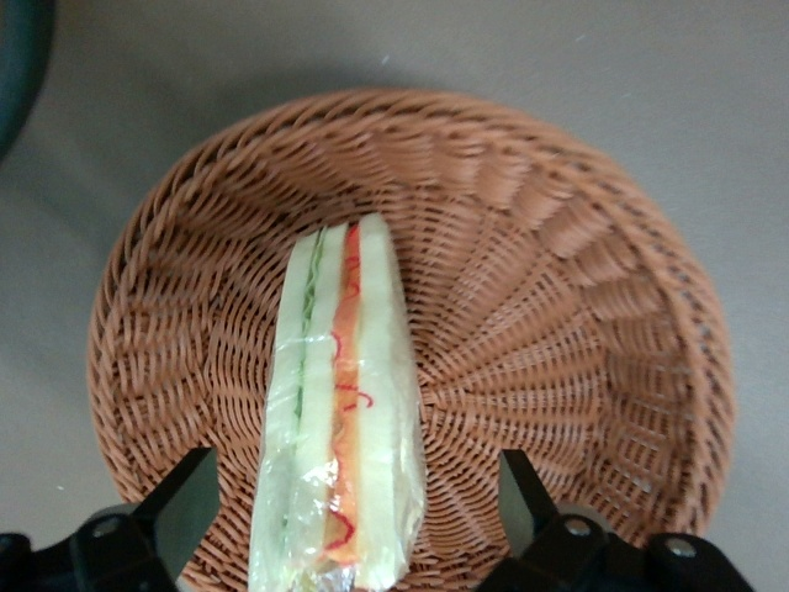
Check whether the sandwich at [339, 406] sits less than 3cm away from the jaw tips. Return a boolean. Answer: true
